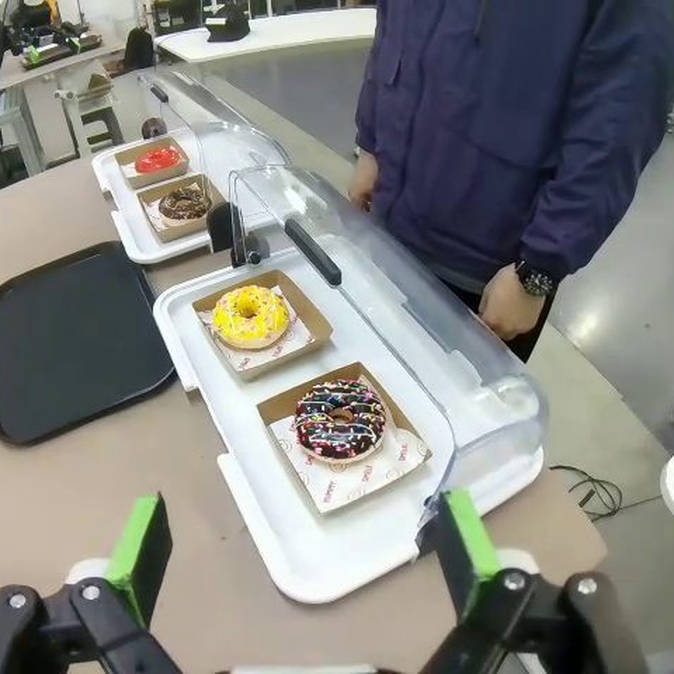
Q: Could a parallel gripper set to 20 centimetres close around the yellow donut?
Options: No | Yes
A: Yes
